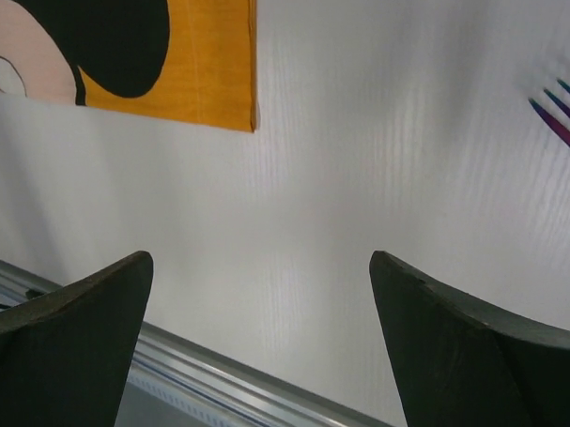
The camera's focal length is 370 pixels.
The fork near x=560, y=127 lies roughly 157 mm from the fingertips.
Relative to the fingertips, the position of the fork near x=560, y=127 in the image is higher.
